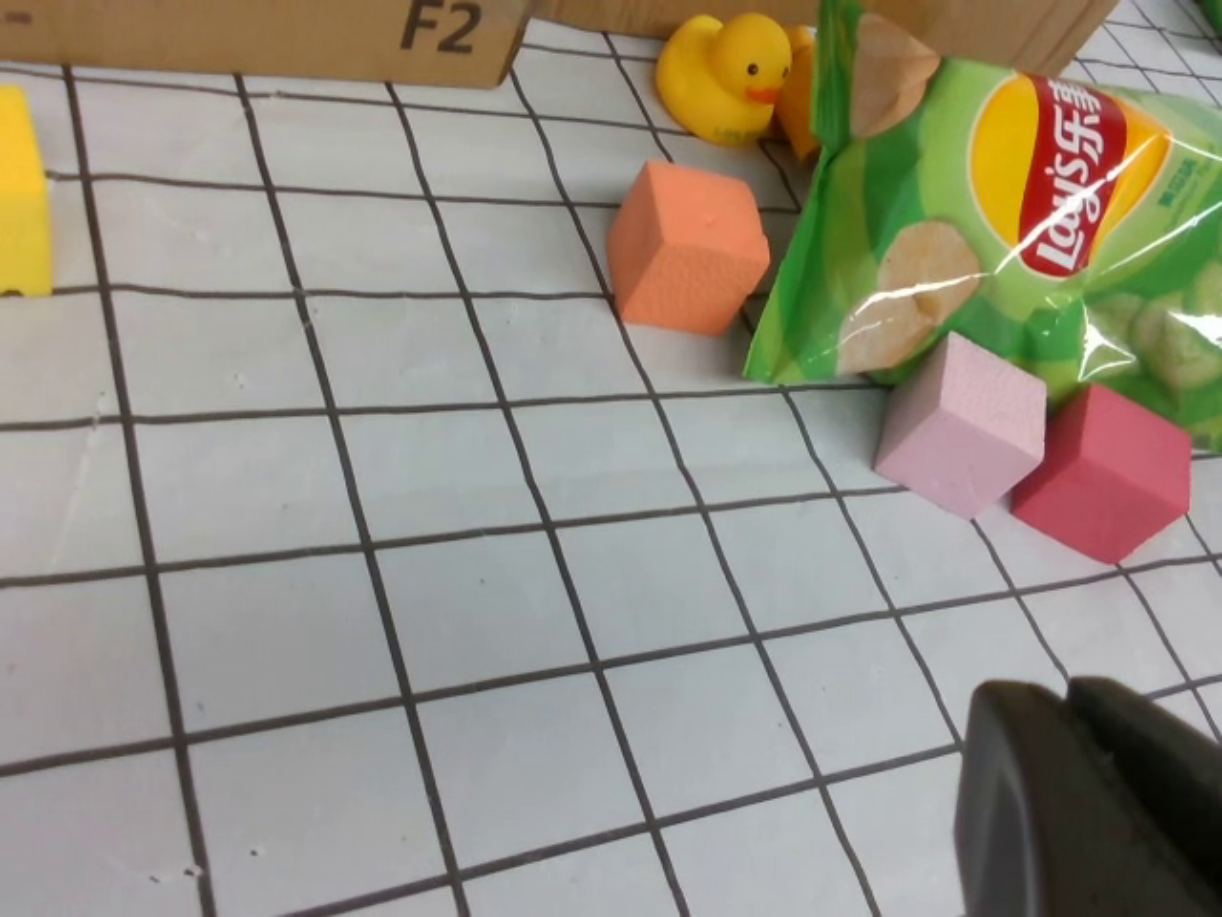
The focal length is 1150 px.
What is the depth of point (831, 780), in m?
0.294
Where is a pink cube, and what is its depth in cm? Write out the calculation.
Position in the image: (959, 426)
Endpoints: (894, 391), (1034, 469)
Apparent size = √((1034 - 894)² + (469 - 391)²) = 160 px
True size ≈ 5.1 cm
Distance from the camera = focal length × true size / apparent size = 1150 × 5.1 / 160 = 36.7 cm
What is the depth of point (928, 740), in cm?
31.3
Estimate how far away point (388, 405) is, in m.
0.307
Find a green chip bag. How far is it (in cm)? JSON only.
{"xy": [1012, 213], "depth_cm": 34.5}
